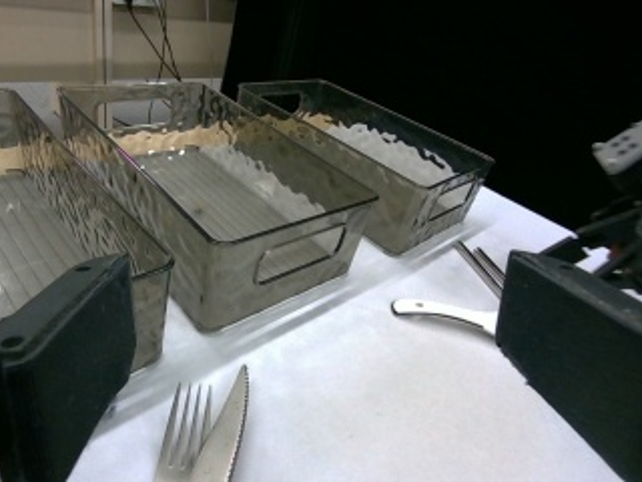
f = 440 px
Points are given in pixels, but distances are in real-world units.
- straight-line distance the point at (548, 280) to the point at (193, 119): 462 mm
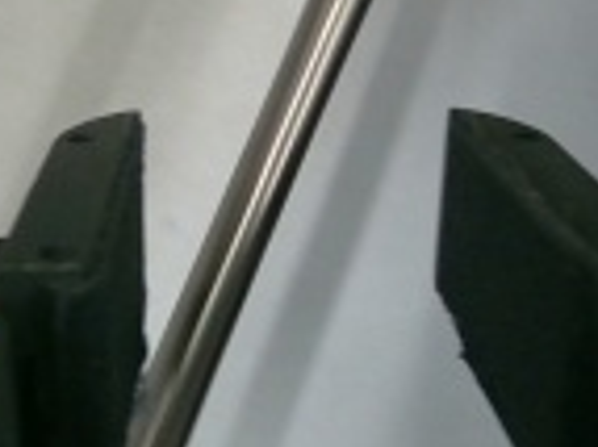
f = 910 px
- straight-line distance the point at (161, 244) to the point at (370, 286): 43 mm
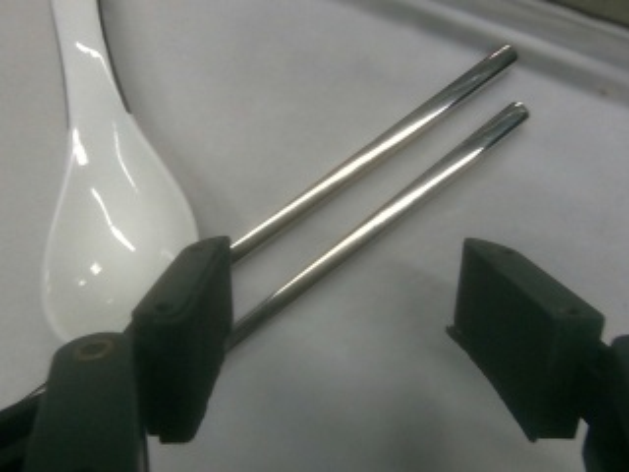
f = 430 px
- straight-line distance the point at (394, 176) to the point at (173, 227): 70 mm
